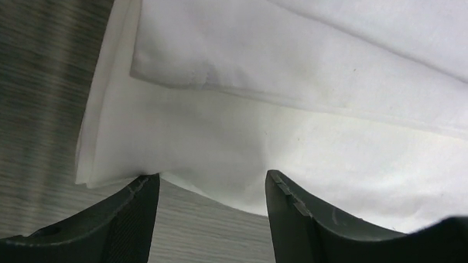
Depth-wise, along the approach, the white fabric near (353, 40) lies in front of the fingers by 0.042 m.
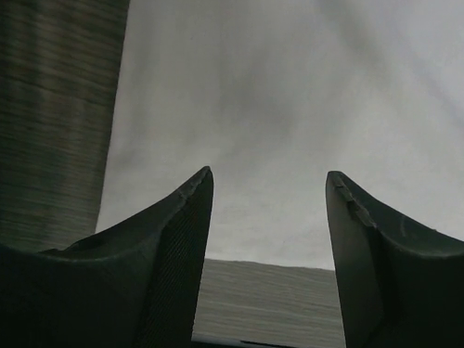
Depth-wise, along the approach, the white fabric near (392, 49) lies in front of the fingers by 0.055 m.
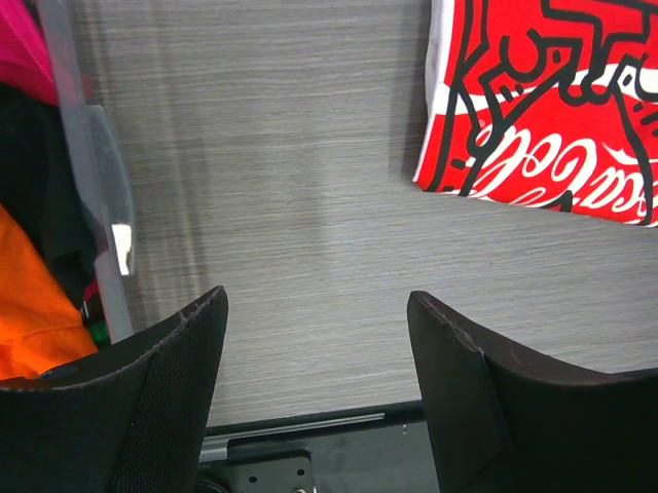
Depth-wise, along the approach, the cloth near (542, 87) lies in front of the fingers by 0.197 m.
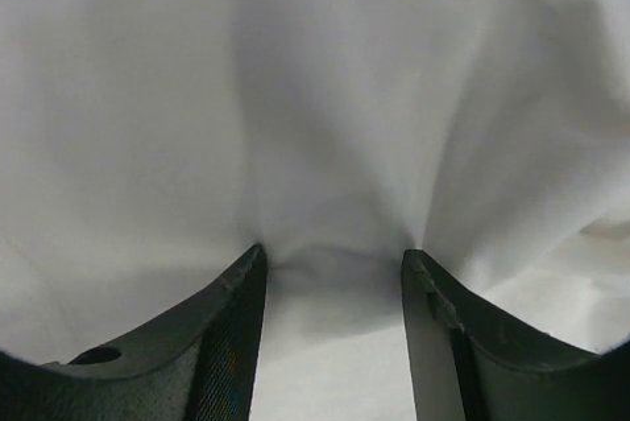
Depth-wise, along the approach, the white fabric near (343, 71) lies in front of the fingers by 0.023 m.
